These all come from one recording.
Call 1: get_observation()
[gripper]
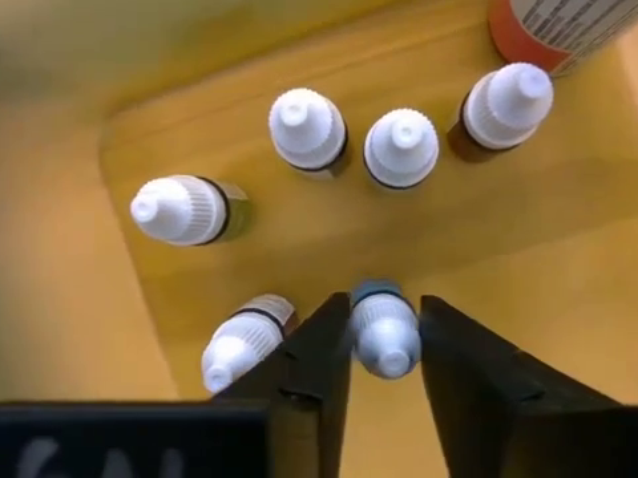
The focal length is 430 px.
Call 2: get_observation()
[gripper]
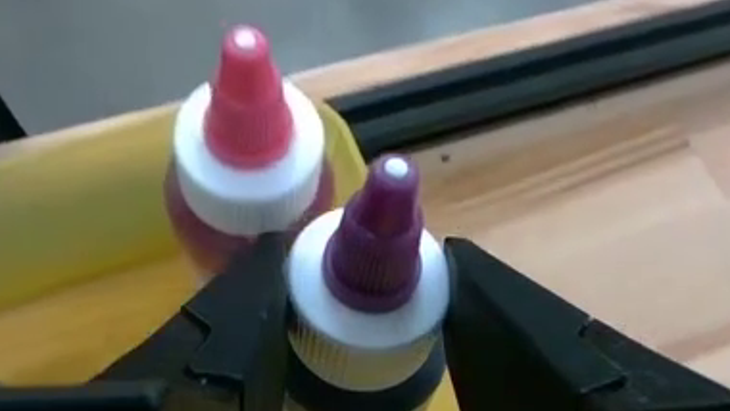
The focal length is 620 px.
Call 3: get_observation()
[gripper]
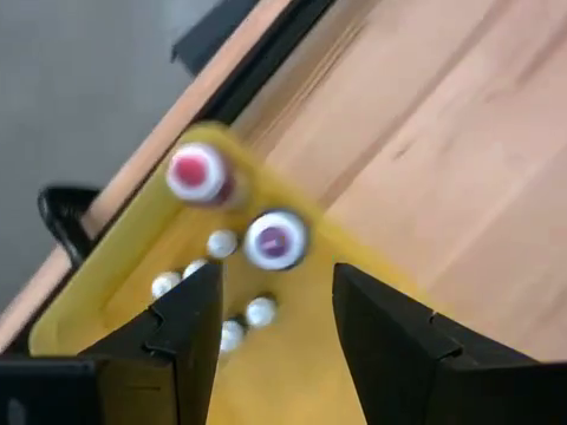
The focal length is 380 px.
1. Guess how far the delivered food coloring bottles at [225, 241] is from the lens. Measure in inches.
9.7
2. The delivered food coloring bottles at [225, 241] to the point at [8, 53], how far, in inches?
57.2
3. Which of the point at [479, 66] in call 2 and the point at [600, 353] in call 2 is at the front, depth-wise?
point at [600, 353] in call 2
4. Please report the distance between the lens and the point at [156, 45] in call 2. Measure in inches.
49.2
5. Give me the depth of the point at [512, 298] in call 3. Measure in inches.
10.7
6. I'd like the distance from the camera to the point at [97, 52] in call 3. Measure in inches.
47.4
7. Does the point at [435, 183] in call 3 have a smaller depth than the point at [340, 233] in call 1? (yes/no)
no
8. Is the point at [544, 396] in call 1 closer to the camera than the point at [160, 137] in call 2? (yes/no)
yes
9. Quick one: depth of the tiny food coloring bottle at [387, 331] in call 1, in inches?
3.7
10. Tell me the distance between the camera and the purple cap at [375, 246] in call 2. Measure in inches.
3.3
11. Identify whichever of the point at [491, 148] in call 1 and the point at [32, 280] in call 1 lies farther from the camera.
point at [32, 280] in call 1
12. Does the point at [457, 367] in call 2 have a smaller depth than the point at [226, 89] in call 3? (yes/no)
yes
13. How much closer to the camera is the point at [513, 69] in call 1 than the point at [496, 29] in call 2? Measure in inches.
6.3
